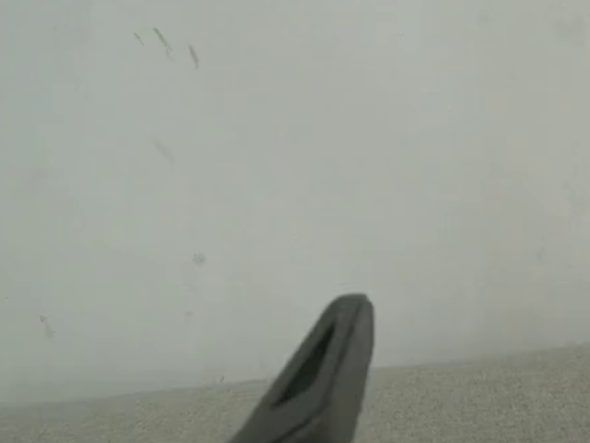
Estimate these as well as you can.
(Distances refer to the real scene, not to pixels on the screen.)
Operator: Please give distance of the point at 389,254 from the point at 122,69. A rough figure will do. Reply in plain English.
Robot: About 23 centimetres apart.
Operator: How far does the camera sit from the point at 122,69? A rough figure will do. Reply in plain English.
Robot: Estimated at 50 centimetres.
Operator: Based on this photo, what's the distance between the point at 68,69 and the point at 128,161? A rough figure will do. Reply in plain English.
Robot: I'd say 7 centimetres.
Operator: From the point at 316,232, how far is the point at 547,23? A rough figure will do. Reply in plain English.
Robot: 24 centimetres
Operator: depth of the point at 389,254
A rough figure will do. Reply in plain English.
Robot: The depth is 54 centimetres.
Operator: What's the camera depth reading for the point at 316,232? A rough figure will do. Reply in plain English.
Robot: Estimated at 54 centimetres.
